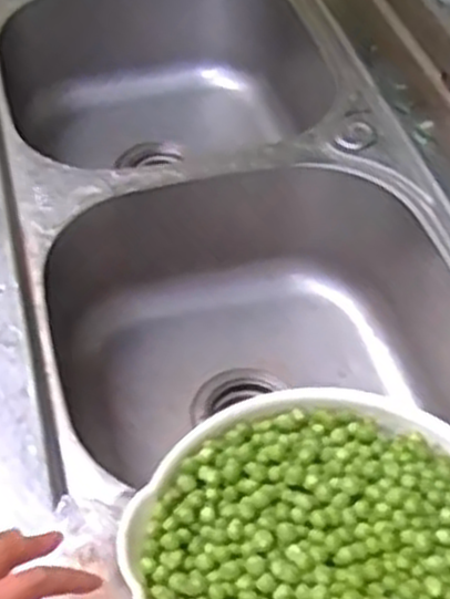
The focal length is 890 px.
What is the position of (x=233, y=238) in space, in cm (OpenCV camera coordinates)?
(0.8, -6.4, 94.6)

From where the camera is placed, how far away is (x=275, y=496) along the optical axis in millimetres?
518

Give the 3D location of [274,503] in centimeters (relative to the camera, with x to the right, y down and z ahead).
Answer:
(2.8, 11.8, 51.5)

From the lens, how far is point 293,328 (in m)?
0.979

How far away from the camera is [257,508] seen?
51.3 cm

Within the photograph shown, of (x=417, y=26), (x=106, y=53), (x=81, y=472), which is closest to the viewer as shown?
(x=81, y=472)

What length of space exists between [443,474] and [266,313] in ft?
1.503

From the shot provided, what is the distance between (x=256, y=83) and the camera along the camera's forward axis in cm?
122.7

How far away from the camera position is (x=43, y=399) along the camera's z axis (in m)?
0.683

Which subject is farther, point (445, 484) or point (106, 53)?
point (106, 53)

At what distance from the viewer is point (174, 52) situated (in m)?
1.199

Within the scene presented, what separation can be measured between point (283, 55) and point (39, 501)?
2.550ft

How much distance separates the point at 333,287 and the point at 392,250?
0.073 metres

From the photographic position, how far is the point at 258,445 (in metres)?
0.547

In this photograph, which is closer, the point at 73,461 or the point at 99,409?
the point at 73,461

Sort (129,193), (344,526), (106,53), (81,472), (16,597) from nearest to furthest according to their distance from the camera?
(16,597) → (344,526) → (81,472) → (129,193) → (106,53)

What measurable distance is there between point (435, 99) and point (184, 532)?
586 mm

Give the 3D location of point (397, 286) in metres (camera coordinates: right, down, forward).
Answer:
(0.179, -0.013, 0.957)

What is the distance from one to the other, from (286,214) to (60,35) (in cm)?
41.2

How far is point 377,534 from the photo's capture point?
19.67 inches

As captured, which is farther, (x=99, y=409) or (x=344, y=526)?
(x=99, y=409)

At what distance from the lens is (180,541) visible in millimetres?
503

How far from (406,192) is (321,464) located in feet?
1.331
